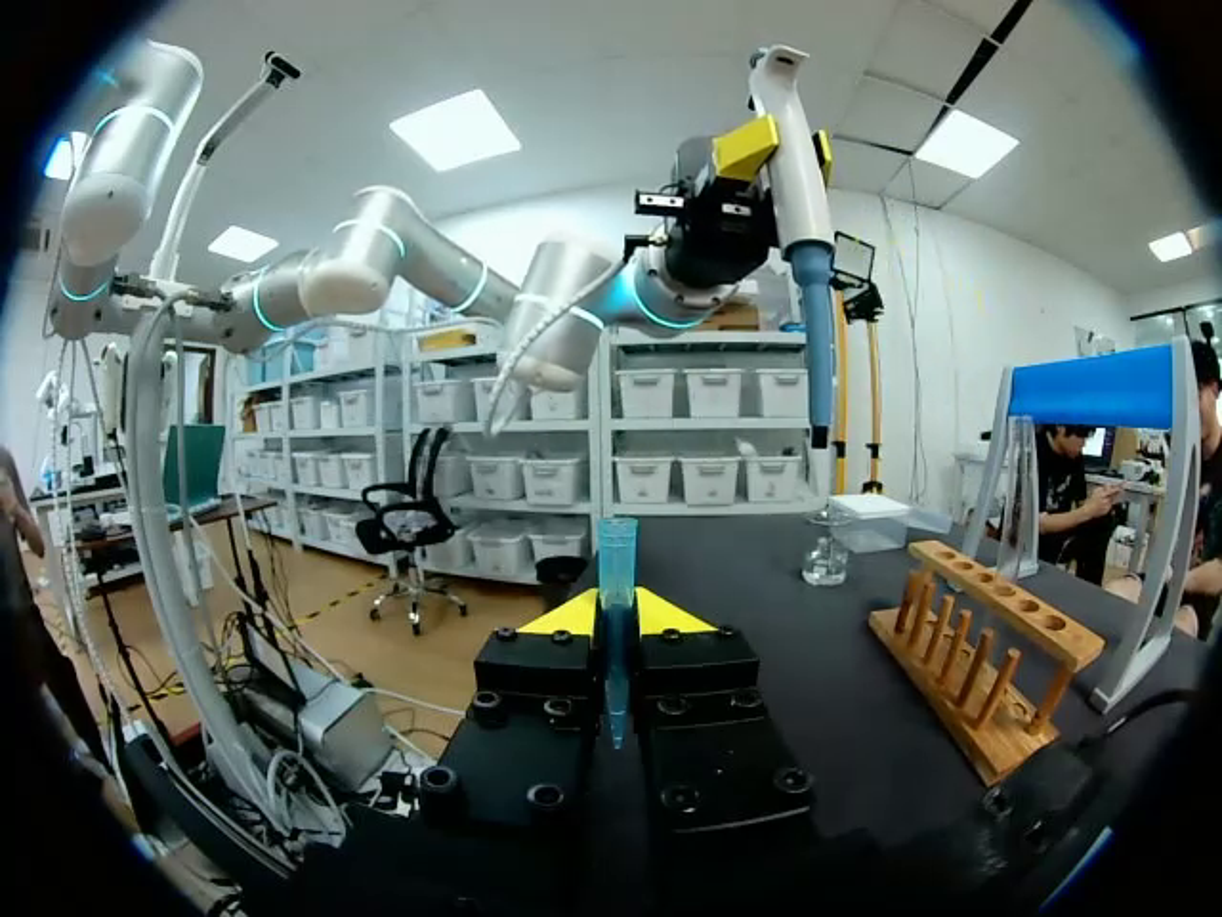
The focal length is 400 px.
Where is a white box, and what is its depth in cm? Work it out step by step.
Position in the image: (711, 476)
Edges: (684, 481), (736, 481)
Size in the image = 736 - 684 = 52 px
Physical size ≈ 24.8 cm
Distance = focal length × physical size / size in the image = 400 × 24.8 / 52 = 190.8 cm
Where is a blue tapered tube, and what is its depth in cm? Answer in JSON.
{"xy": [808, 256], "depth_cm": 14.6}
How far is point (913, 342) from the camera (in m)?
2.062
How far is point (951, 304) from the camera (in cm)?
205.2
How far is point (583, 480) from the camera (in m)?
2.082
